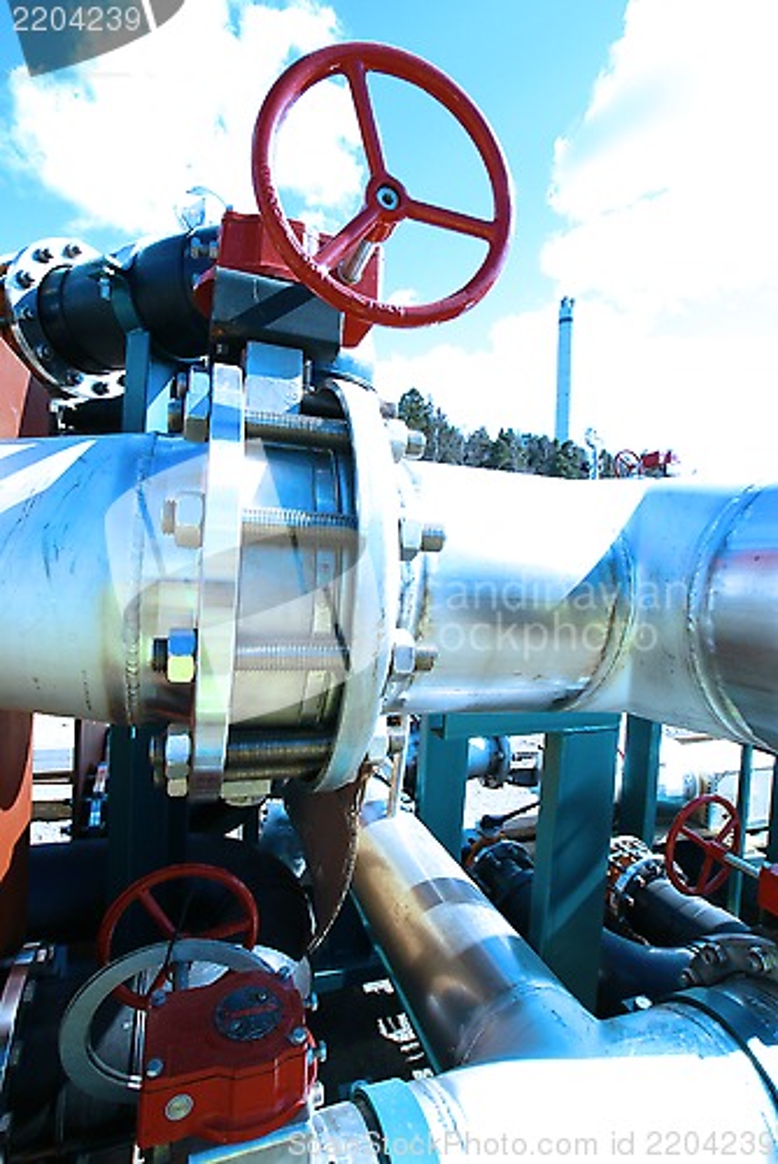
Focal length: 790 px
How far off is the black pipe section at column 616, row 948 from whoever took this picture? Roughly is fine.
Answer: Its depth is about 1.88 metres.
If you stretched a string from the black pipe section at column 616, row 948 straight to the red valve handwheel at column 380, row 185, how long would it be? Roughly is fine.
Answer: Roughly 1.74 metres in a straight line.
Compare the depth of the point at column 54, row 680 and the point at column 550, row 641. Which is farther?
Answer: The point at column 550, row 641 lies farther out.
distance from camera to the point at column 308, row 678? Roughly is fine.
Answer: Roughly 0.76 metres.
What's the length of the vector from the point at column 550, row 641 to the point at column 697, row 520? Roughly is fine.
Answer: Roughly 0.24 metres in a straight line.
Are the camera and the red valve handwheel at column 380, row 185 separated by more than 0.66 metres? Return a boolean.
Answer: true
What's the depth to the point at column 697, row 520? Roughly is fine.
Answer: Its depth is about 0.96 metres.
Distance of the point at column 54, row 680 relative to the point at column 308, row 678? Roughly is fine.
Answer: Looks like 0.26 metres.
